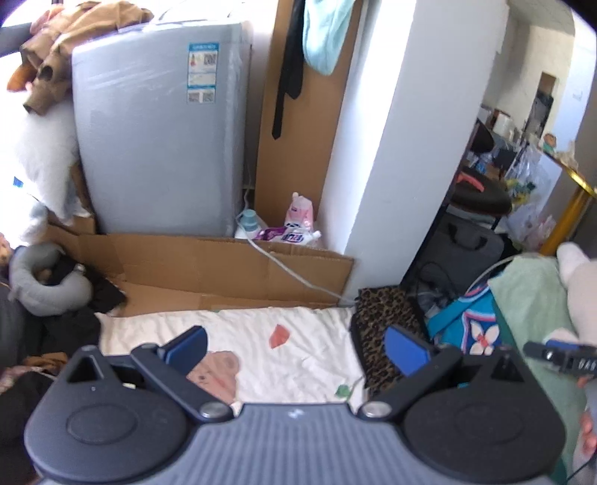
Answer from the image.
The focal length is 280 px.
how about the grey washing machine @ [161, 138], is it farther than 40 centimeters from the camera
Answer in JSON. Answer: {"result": true}
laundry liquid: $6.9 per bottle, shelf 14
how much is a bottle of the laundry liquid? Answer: $6.9
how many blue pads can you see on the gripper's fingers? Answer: two
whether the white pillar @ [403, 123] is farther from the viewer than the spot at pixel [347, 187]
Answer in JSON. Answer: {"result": false}
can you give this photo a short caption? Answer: a gripper over a cluttered bed
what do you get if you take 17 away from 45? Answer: 45 minus 17 is 28.
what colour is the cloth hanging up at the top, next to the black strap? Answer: light blue
